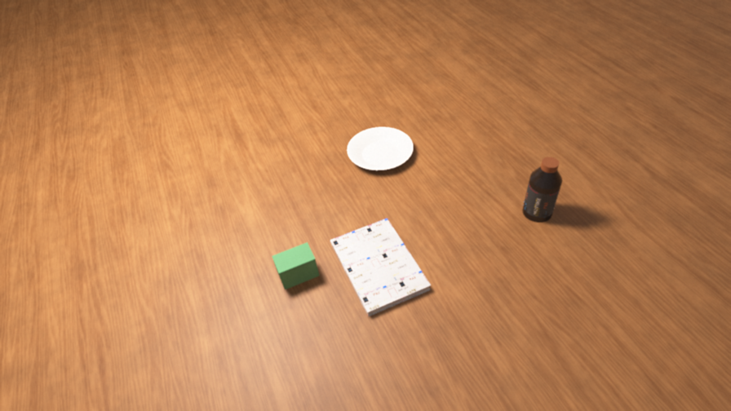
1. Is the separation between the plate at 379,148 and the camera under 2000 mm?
Yes
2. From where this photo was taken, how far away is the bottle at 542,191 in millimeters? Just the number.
906
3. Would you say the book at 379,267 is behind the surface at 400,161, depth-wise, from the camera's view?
No
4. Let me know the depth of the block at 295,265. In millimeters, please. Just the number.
872
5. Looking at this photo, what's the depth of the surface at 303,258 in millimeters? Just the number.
881
